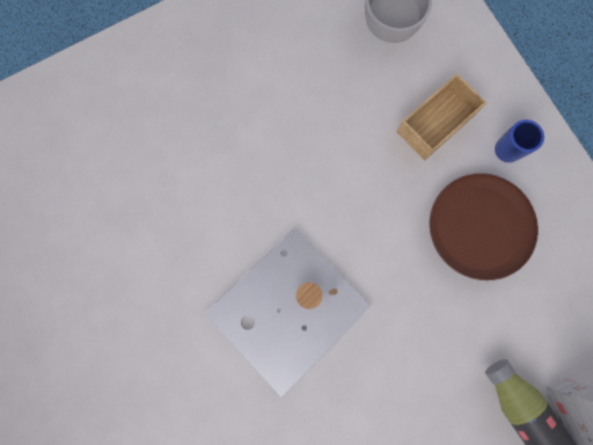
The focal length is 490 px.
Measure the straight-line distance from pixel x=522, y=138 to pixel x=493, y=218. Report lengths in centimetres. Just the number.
10.8
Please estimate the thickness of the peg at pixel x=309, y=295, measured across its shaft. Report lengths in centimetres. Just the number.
3.1
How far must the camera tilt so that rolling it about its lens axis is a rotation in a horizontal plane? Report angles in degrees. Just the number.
9
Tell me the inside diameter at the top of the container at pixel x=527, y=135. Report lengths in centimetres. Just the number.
3.4
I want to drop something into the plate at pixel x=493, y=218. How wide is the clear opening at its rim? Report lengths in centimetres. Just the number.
13.0
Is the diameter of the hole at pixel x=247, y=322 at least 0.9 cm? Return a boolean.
True
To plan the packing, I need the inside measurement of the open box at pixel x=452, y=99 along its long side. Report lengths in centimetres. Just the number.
8.9
